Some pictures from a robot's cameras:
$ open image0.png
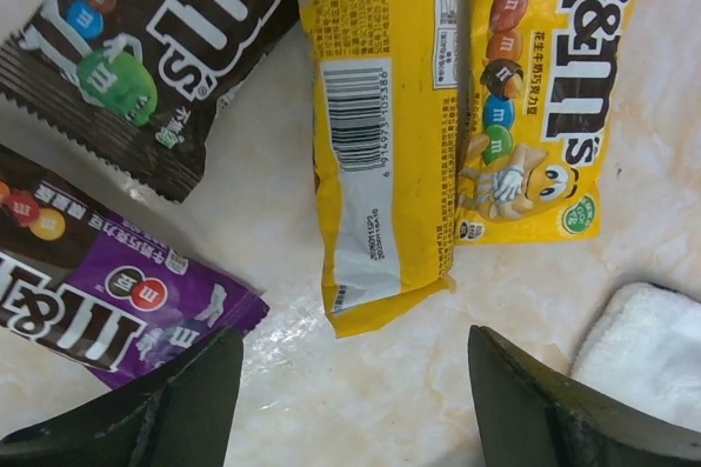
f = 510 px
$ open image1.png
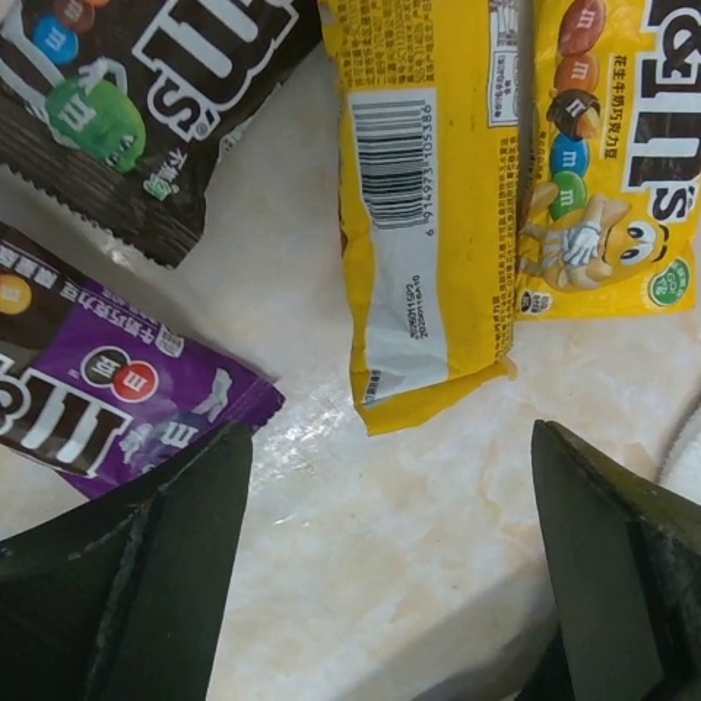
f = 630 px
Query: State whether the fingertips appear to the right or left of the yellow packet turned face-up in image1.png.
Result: left
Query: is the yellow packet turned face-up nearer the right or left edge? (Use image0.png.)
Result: right
